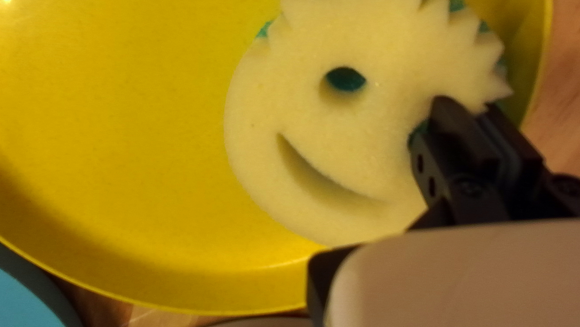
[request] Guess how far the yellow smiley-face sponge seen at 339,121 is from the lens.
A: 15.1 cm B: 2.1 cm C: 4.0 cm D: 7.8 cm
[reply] A
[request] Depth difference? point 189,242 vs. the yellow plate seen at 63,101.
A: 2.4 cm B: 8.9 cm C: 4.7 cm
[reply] C
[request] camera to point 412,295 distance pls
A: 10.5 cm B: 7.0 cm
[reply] B
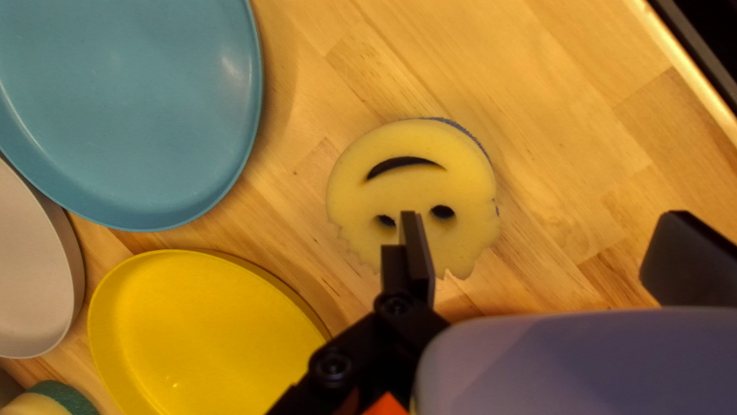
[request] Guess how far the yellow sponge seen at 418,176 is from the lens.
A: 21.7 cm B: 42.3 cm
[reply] A
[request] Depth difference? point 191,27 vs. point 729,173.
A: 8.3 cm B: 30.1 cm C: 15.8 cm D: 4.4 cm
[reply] D
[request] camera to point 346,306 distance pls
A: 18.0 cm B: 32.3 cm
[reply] B
